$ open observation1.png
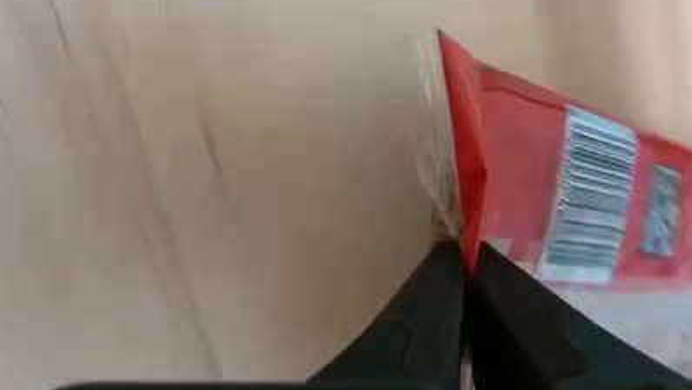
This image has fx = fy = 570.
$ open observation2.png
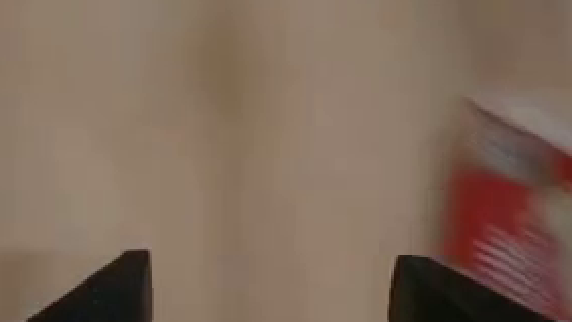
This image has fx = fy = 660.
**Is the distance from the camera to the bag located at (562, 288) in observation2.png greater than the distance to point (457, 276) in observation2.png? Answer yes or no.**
Yes

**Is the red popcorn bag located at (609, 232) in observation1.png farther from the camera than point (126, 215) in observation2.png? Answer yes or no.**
No

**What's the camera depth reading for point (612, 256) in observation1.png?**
About 15.7 centimetres

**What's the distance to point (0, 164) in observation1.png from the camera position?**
About 12.8 centimetres

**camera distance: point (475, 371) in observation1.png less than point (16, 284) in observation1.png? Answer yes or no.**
Yes

